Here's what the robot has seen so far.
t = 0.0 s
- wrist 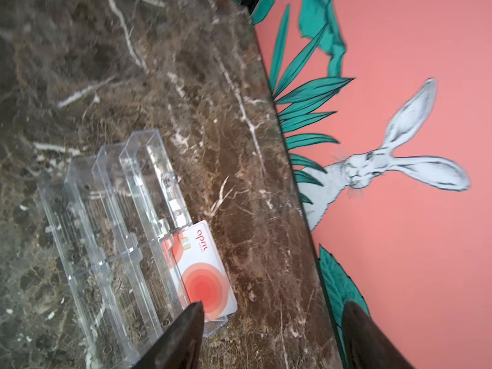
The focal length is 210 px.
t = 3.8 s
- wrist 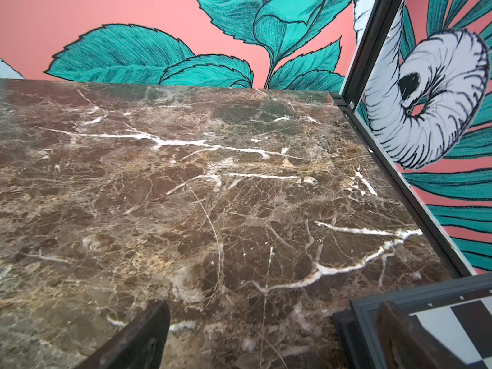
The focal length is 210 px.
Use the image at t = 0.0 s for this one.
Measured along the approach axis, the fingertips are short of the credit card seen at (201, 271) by 0.089 metres.
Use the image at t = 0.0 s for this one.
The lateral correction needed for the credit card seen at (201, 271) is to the left.
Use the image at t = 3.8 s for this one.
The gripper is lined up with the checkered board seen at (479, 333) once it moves 0.134 metres to the right and 0.047 metres down.
